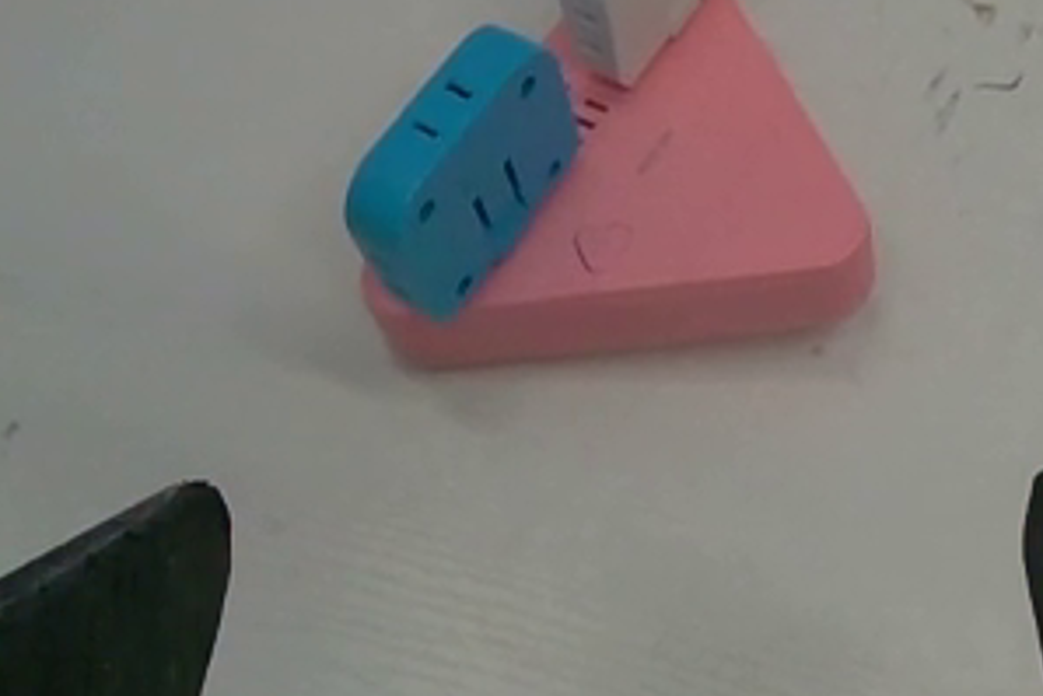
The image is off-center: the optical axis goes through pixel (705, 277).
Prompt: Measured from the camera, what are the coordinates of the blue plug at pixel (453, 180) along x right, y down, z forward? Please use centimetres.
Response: [-5.8, -2.2, 31.3]

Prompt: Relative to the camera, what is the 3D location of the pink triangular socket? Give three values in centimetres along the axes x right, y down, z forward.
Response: [-0.1, -1.4, 35.4]

